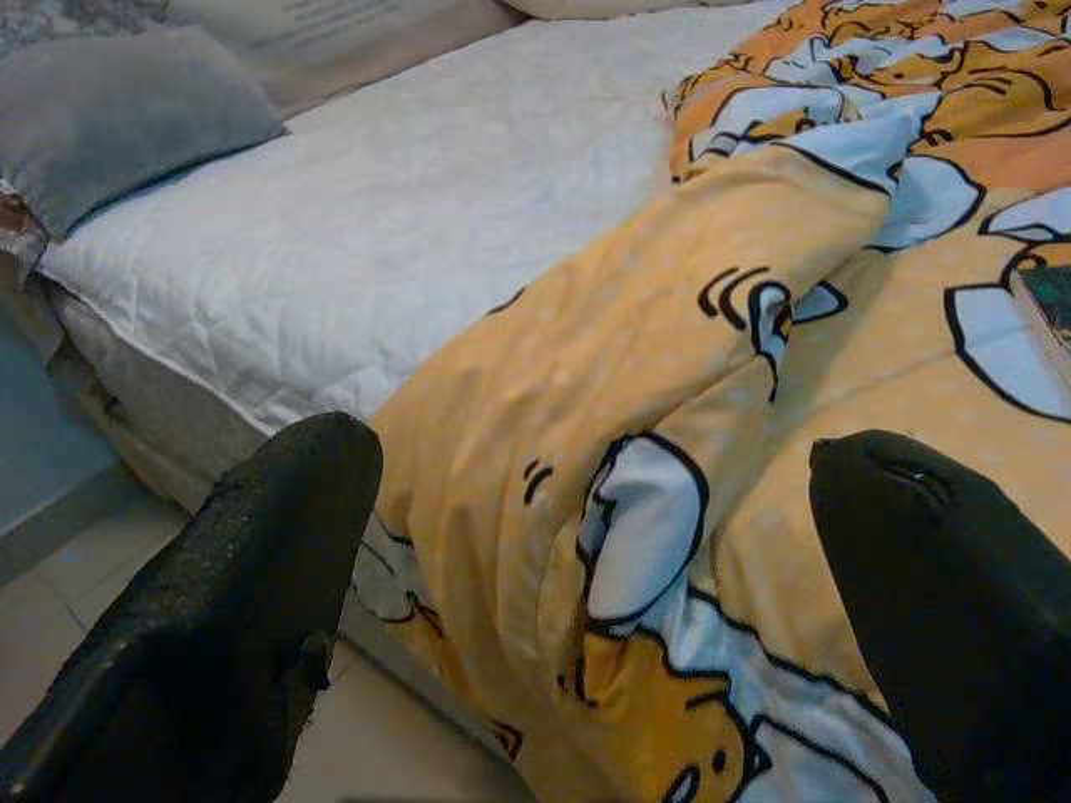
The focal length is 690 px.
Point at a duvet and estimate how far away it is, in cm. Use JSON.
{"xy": [593, 551], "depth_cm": 36.8}
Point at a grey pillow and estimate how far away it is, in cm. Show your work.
Pixel: (106, 116)
Edges: (88, 37), (155, 177)
Apparent span = √((155 - 88)² + (177 - 37)²) = 155 px
Real span ≈ 21.3 cm
Depth = focal length · real span / apparent span = 690 · 21.3 / 155 = 94.8 cm
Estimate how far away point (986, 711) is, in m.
0.07
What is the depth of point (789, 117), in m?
0.50
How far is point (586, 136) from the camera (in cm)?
81.0
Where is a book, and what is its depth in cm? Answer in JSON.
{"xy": [1040, 288], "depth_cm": 38.6}
